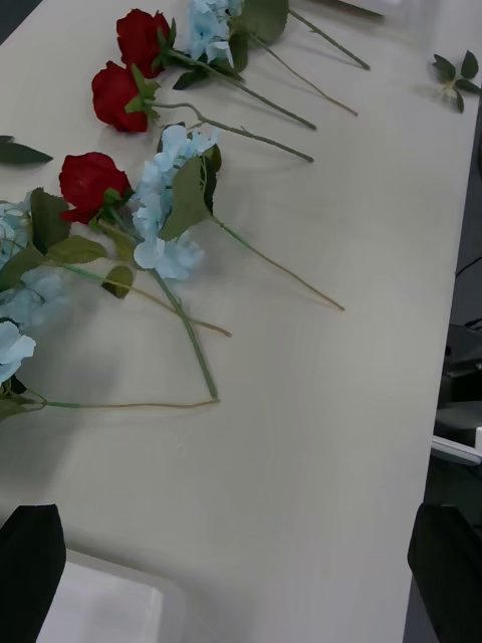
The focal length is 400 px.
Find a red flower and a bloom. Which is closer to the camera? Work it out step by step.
Red flower: pixel (85, 182), depth ≈ 42.5 cm
Bloom: pixel (136, 36), depth ≈ 53.8 cm
Depths: 42.5 < 53.8
Closer to the camera: red flower
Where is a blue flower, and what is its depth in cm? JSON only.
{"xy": [19, 345], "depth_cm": 32.1}
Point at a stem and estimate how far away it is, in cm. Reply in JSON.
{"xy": [243, 242], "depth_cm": 48.8}
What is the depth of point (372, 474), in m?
0.41
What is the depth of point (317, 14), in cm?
69.5
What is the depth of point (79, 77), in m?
0.58
